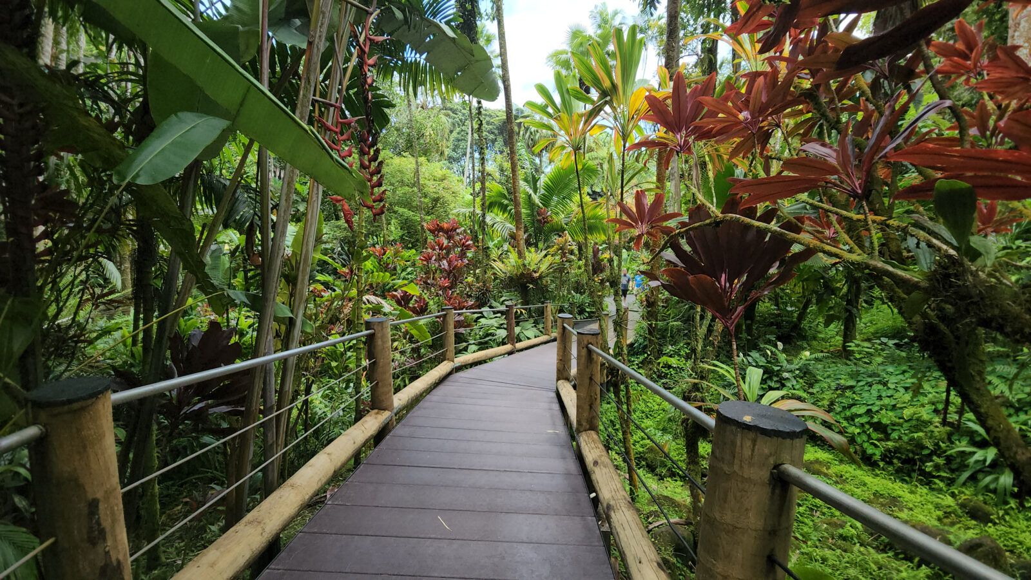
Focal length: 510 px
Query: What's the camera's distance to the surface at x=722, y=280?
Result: 166.1cm
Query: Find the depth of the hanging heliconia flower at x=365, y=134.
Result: 191.6cm
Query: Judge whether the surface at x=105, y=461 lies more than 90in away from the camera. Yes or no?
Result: no
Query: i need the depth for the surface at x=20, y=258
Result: 129.5cm
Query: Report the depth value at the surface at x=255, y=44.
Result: 165.4cm
